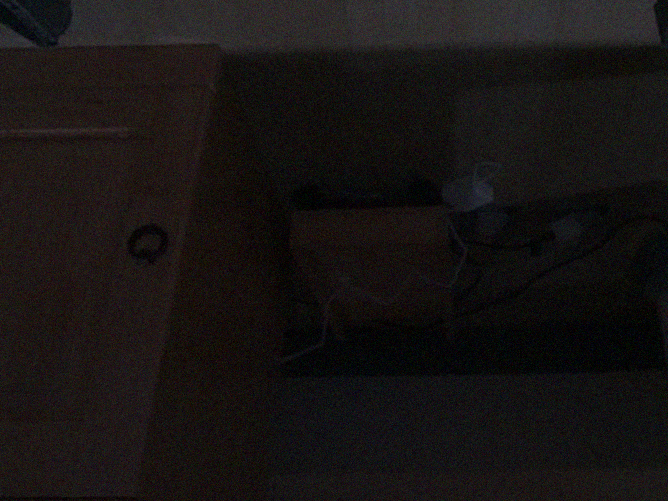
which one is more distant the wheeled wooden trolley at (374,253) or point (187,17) The wheeled wooden trolley at (374,253).
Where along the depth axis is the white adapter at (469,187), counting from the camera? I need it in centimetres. 115.9 centimeters.
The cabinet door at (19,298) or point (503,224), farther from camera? Point (503,224).
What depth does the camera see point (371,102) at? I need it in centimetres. 99.9 centimeters.
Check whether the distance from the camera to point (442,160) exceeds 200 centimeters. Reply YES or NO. NO.
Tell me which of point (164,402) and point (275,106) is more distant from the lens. Point (275,106).
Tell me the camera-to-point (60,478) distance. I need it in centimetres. 70.7 centimeters.
